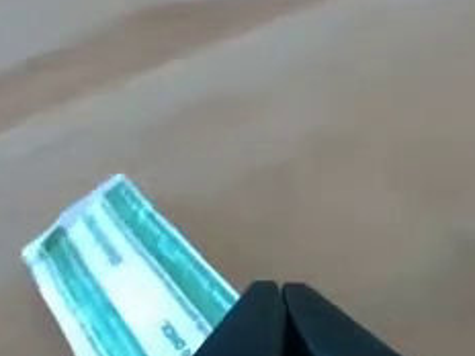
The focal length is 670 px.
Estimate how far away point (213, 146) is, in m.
0.18
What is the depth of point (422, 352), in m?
0.16
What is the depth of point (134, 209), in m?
0.18
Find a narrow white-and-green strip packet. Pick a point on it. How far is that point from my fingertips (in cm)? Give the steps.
Where the fingertips would meet: at (289, 321), depth ≈ 11.0 cm
Narrow white-and-green strip packet: at (138, 297), depth ≈ 16.5 cm
Ahead = object depth − fingertip depth = 16.5 − 11.0 = 5.5 cm
Right of the fingertips ≈ -3.2 cm
Down from the fingertips ≈ 0.4 cm
Total distance = √(ahead² + right² + down²) = √(5.5² + (-3.2)² + 0.4²) = 6.4 cm
